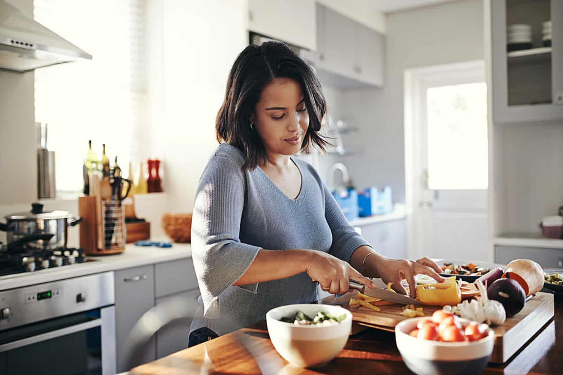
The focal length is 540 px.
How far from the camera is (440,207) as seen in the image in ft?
15.4

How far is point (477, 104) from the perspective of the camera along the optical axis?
453 centimetres

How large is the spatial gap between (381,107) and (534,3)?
6.22 ft

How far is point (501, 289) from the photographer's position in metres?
1.11

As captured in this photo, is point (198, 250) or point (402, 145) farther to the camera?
point (402, 145)

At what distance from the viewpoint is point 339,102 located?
4999 millimetres

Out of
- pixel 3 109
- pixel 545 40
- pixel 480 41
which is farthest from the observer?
pixel 480 41

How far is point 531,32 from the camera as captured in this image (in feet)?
10.1

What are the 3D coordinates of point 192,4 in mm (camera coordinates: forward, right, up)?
(3191, -532, 1090)

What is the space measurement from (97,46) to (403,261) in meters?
2.46

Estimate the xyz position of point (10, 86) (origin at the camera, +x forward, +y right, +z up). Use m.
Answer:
(2.49, -1.26, 0.47)

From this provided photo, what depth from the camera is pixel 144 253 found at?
2.52 meters

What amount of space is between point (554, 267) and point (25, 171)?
2808 mm

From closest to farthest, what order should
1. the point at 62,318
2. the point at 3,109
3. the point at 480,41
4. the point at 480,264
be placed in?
the point at 480,264 → the point at 62,318 → the point at 3,109 → the point at 480,41

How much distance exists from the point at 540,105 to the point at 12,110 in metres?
2.78

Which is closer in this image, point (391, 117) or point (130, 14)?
point (130, 14)

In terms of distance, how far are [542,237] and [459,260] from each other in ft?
5.36

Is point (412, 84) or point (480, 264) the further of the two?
point (412, 84)

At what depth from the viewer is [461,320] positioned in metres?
0.90

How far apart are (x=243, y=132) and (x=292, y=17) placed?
2196 millimetres

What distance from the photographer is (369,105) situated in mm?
4914

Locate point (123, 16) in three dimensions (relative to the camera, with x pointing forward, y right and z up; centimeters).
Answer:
(329, -98, 105)

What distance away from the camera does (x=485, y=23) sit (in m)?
3.14
